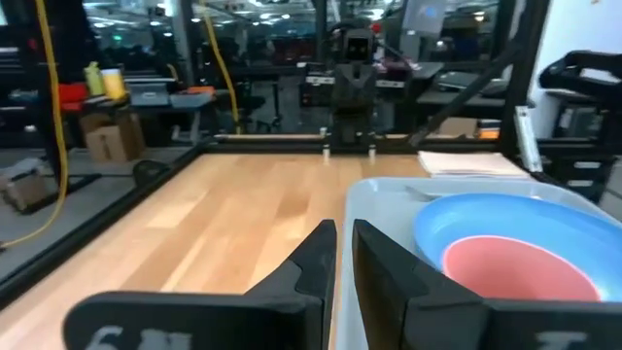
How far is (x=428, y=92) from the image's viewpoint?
1.133m

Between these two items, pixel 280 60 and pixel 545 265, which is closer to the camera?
pixel 545 265

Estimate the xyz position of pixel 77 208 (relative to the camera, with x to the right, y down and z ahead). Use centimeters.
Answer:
(-199.9, 25.6, 263.1)

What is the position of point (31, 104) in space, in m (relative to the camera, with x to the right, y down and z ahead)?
(-2.021, -0.528, 2.229)

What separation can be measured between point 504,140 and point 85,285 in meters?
0.838

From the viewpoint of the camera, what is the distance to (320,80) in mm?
575

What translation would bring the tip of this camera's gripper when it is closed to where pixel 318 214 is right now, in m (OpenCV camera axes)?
(-0.003, 0.038, 0.390)

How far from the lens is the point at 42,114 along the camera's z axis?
227.0 centimetres

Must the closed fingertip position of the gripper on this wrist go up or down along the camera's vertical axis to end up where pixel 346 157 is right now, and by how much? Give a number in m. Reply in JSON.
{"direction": "up", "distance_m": 0.067}

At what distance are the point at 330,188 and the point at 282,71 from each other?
306.3 cm

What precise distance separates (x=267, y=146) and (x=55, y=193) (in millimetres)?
3131

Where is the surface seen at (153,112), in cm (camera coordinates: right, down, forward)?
(-110.0, -45.1, 213.9)

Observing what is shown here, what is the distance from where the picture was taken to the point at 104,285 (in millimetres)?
355

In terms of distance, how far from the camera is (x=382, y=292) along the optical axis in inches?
2.72

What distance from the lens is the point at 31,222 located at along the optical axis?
8.130 ft

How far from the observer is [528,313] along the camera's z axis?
0.034 m

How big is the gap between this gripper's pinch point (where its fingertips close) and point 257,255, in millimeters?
314

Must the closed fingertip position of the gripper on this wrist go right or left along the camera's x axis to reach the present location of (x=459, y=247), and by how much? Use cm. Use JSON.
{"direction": "right", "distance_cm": 9.4}

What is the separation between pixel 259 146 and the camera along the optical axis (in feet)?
2.685

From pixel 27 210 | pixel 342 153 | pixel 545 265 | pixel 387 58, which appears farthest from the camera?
pixel 27 210

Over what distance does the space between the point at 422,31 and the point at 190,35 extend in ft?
9.507

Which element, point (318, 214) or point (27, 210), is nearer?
point (318, 214)

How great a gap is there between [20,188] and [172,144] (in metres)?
1.383

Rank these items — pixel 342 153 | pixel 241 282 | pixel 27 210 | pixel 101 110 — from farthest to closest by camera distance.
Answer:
pixel 27 210, pixel 101 110, pixel 342 153, pixel 241 282

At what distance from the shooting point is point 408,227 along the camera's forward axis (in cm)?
45.2

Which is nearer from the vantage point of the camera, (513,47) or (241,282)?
(241,282)

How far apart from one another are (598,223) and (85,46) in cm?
427.7
